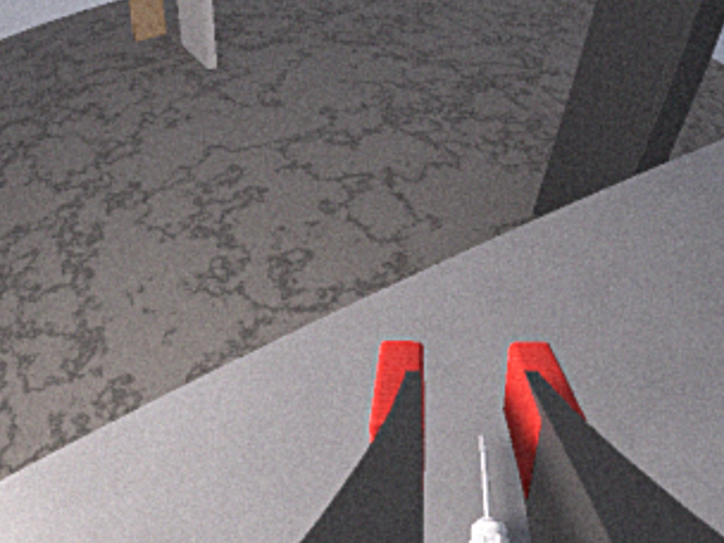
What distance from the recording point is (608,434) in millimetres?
262

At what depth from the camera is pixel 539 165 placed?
1.931m

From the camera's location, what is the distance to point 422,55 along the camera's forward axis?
2.658 meters

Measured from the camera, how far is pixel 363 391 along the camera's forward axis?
280mm

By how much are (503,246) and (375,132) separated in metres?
1.742

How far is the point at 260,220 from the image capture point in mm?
1621

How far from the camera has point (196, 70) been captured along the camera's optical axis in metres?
2.462

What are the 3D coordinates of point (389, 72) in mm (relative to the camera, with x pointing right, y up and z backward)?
(117, 973, -2465)

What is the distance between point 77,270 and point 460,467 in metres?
1.516

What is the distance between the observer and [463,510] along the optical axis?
0.232m

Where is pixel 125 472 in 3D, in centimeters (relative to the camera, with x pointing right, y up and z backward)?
(-12.4, -9.9, -24.0)

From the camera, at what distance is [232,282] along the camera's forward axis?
4.693 feet

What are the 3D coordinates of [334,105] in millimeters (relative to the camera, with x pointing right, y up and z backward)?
(-125, 703, -2180)

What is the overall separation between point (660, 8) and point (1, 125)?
2736 mm

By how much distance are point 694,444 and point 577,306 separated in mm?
120

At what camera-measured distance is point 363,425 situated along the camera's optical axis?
0.266 m
